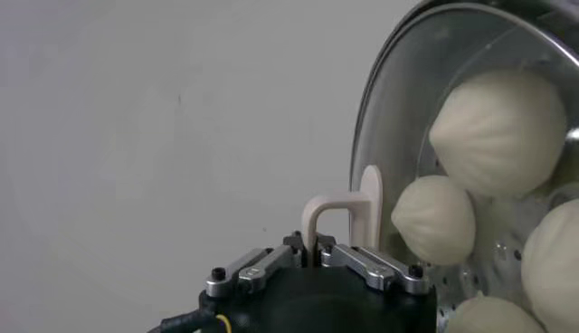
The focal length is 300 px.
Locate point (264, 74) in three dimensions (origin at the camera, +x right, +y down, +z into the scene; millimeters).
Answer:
(-46, -155, 488)

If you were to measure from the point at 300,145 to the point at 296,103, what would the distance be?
0.070 m

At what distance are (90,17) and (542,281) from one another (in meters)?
0.630

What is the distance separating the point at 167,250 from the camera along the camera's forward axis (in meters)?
0.525

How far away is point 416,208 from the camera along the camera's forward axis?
24.1 cm

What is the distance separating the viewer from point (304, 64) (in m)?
0.488

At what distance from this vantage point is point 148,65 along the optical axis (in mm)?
486

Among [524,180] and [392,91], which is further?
[392,91]

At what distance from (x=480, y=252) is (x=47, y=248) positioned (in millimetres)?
656

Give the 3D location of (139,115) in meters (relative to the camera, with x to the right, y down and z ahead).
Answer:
(-0.256, -0.090, 0.496)

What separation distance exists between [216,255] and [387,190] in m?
0.348

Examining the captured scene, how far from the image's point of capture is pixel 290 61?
1.597 ft

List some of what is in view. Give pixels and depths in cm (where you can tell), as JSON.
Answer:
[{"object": "handle", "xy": [349, 204]}, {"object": "baozi", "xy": [498, 131], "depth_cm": 15.8}, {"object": "cover", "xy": [407, 109], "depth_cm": 26.2}]

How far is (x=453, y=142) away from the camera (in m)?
0.178

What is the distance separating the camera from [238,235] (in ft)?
1.722

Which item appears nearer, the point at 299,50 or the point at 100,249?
the point at 299,50

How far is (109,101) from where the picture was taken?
1.616 ft

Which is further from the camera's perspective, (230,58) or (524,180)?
(230,58)
